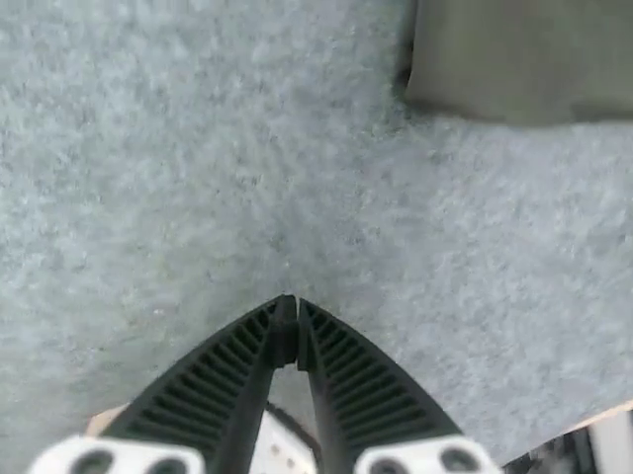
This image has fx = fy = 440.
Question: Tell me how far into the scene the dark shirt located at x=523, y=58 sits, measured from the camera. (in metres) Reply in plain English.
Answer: Its depth is about 0.220 m.

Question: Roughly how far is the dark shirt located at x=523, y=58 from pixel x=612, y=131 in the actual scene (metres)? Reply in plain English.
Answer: Around 0.070 m.

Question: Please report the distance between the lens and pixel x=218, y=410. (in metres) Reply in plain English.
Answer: Estimated at 0.088 m.

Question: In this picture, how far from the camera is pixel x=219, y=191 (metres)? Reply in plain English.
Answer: Its depth is about 0.226 m.

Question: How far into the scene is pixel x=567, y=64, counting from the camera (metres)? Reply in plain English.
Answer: 0.222 m.

